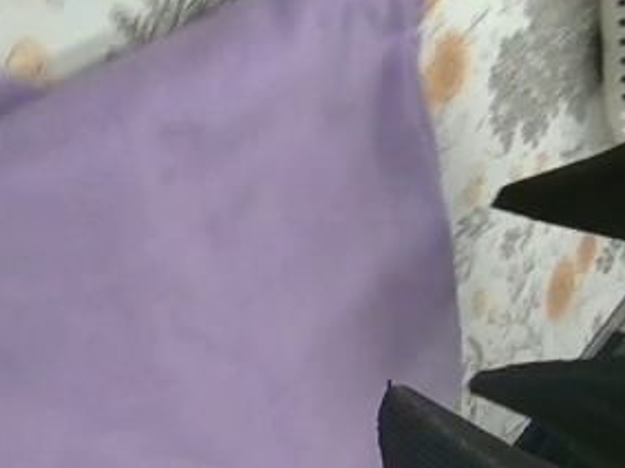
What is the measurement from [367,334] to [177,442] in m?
0.10

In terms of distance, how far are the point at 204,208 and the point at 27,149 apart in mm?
63

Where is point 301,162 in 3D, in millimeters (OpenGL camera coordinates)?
(-5, 24, -300)

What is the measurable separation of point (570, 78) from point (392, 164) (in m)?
0.23

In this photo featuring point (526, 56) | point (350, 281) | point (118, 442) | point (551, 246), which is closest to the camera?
point (118, 442)

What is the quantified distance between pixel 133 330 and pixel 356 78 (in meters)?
0.13

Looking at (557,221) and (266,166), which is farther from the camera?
(557,221)

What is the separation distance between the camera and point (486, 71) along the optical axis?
0.44 m

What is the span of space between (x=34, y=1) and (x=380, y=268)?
167 millimetres

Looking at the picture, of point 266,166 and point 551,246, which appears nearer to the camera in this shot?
point 266,166

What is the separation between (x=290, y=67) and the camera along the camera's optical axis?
28.0 cm

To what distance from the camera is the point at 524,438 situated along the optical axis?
513 mm

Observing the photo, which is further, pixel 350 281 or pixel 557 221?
pixel 557 221

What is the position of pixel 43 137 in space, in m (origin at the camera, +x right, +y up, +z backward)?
(-0.069, 0.025, -0.217)

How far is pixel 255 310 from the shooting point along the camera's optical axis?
291mm

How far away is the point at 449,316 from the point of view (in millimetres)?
374

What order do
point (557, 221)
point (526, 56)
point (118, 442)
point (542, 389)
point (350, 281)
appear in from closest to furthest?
point (118, 442), point (542, 389), point (350, 281), point (557, 221), point (526, 56)

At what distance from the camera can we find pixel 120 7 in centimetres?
25.5

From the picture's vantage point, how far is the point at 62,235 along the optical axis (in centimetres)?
22.4

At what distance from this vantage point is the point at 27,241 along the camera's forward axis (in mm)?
217

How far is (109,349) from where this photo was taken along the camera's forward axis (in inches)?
9.47

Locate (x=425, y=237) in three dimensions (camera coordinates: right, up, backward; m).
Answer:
(0.043, -0.002, -0.352)

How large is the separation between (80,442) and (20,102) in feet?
0.32
